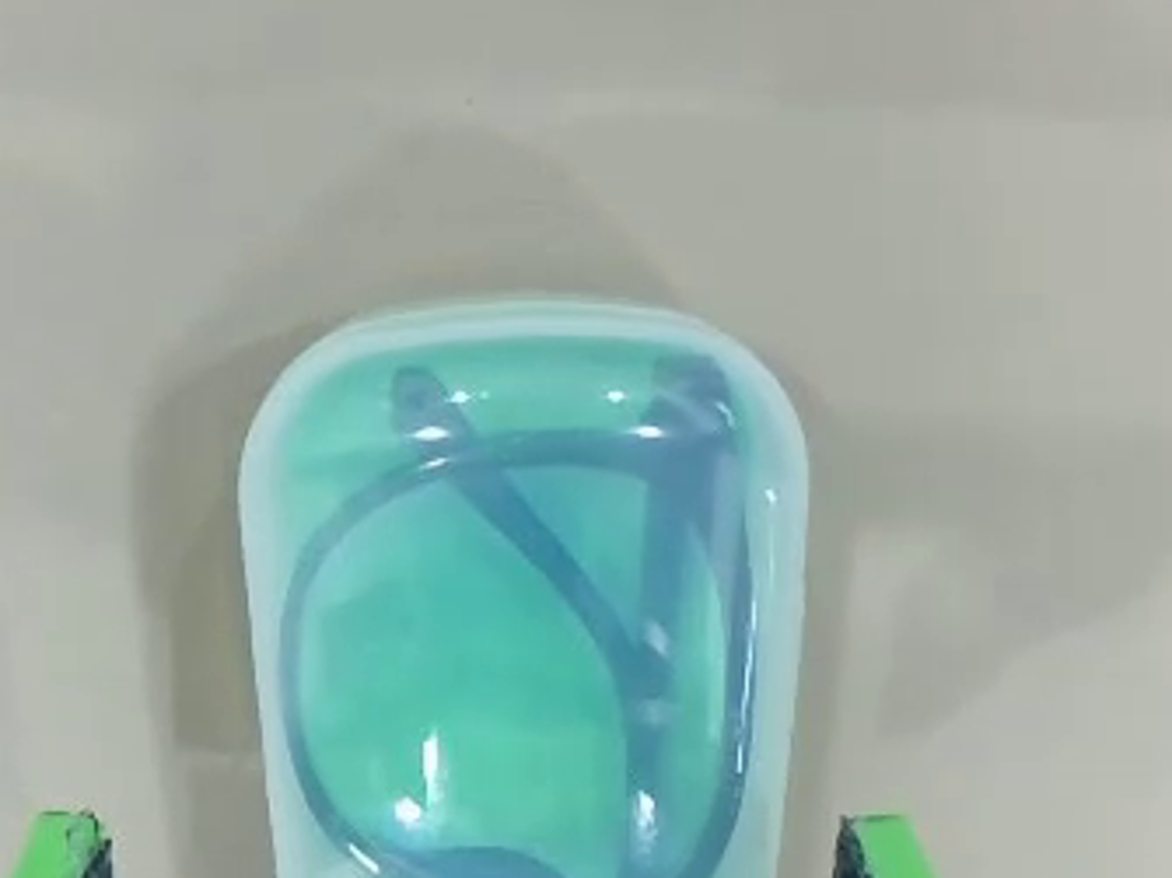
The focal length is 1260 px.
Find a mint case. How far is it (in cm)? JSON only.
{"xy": [530, 729], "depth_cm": 13.8}
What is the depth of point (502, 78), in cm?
13.8
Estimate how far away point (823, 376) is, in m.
0.151
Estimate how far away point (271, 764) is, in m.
0.142
